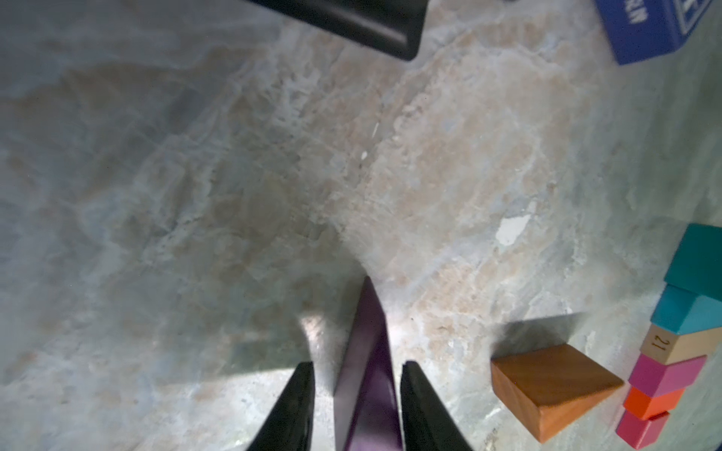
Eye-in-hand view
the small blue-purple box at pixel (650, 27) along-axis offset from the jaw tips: 5 cm
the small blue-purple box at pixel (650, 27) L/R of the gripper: Right
